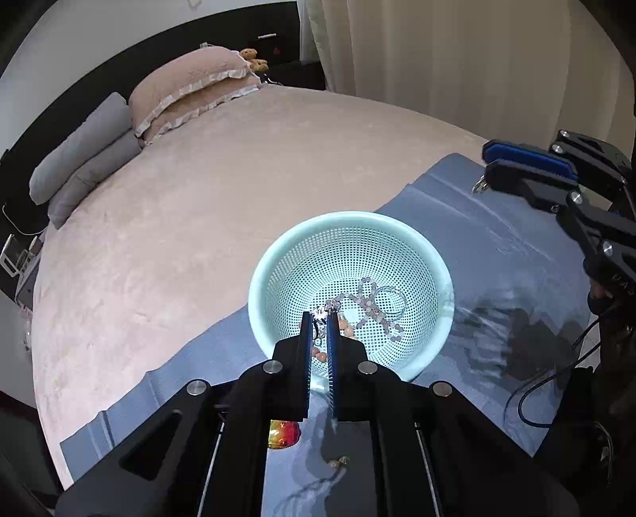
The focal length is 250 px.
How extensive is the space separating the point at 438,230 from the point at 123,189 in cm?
89.6

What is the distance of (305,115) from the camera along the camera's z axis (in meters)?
0.67

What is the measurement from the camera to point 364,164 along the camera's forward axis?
46.3 centimetres

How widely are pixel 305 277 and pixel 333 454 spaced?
216 mm

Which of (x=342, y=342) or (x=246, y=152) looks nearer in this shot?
(x=342, y=342)

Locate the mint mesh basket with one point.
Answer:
(278,255)

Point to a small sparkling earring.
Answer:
[327,309]

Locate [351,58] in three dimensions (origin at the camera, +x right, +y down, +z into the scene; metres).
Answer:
(0.199, -1.190, 1.070)

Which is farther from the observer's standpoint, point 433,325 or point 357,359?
point 433,325

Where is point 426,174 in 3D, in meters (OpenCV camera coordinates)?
(0.212, -0.167, 0.422)

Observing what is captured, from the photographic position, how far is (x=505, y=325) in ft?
0.81

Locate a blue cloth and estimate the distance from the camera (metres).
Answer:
[497, 247], 0.316 metres

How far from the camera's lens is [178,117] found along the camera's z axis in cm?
87.7

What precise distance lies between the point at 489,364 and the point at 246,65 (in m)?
1.41

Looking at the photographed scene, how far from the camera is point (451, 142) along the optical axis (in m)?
0.51

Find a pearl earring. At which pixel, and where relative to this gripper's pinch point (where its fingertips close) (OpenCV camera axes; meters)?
[338, 461], offset (0.022, 0.176, 0.061)

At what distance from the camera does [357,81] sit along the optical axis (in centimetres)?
118.0

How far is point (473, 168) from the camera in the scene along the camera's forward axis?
42.9cm

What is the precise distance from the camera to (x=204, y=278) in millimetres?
344

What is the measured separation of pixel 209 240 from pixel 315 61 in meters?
1.57

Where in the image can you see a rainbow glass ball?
[283, 434]

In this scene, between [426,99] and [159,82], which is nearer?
[159,82]
